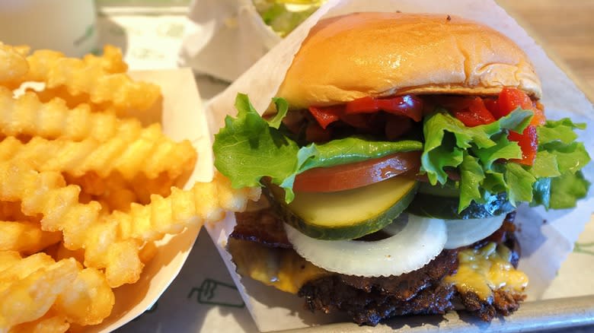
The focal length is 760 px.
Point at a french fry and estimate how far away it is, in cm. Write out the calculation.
Pixel: (92, 79)
Opposite edges: (27, 62), (159, 97)
Apparent size = √((159 − 27)² + (97 − 62)²) = 137 px
Actual size ≈ 5.1 cm
Distance = focal length × actual size ÷ apparent size = 760 × 5.1 ÷ 137 = 28.3 cm
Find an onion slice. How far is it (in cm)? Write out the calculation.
Pixel: (376, 252)
Opposite edges: (300, 255), (445, 242)
Apparent size = √((445 − 300)² + (255 − 242)²) = 146 px
Actual size ≈ 5.0 cm
Distance = focal length × actual size ÷ apparent size = 760 × 5.0 ÷ 146 = 26.0 cm
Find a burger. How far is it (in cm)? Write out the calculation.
Pixel: (399, 167)
Opposite edges: (237, 216), (579, 125)
Apparent size = √((579 − 237)² + (216 − 125)²) = 354 px
Actual size ≈ 11.9 cm
Distance = focal length × actual size ÷ apparent size = 760 × 11.9 ÷ 354 = 25.5 cm
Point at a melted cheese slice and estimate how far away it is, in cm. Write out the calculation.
Pixel: (300, 271)
Opposite edges: (234, 261), (524, 273)
Apparent size = √((524 − 234)² + (273 − 261)²) = 290 px
Actual size ≈ 10.8 cm
Distance = focal length × actual size ÷ apparent size = 760 × 10.8 ÷ 290 = 28.3 cm
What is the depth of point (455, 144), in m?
0.244
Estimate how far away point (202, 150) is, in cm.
29.6
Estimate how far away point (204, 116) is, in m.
0.309
